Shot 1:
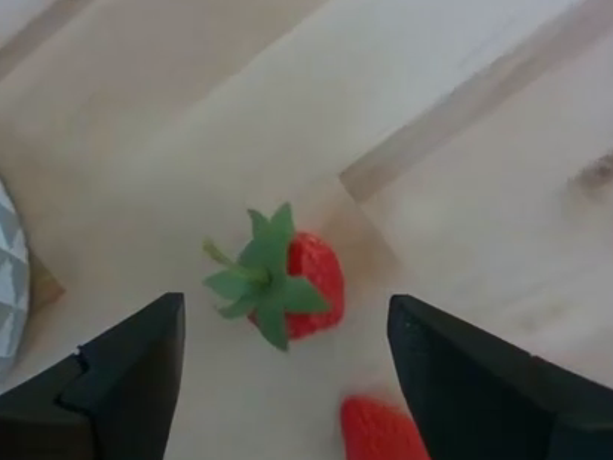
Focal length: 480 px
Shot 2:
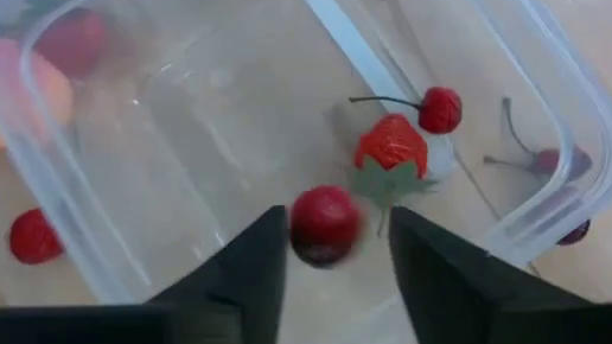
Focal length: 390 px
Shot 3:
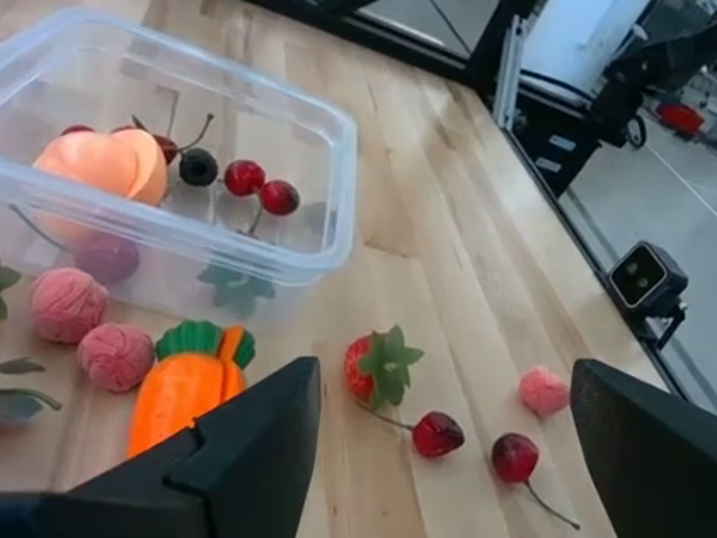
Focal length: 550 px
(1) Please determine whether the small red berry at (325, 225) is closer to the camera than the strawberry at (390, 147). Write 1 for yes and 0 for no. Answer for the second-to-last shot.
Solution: 1
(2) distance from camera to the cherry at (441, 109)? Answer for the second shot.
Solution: 18.4 cm
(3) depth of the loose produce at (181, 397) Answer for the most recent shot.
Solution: 19.5 cm
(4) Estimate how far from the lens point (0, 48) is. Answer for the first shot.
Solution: 15.8 cm
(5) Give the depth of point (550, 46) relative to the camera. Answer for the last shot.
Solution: 323.5 cm
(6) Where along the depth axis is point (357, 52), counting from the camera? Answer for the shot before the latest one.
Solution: 20.2 cm
